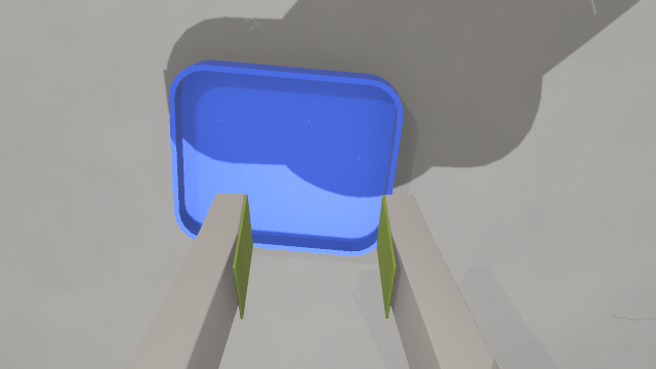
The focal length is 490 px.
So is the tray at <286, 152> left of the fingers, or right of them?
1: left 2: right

1: left

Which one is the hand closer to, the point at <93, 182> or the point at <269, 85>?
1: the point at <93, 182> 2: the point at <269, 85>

2: the point at <269, 85>

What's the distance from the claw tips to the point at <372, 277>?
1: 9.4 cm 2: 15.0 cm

1: 9.4 cm

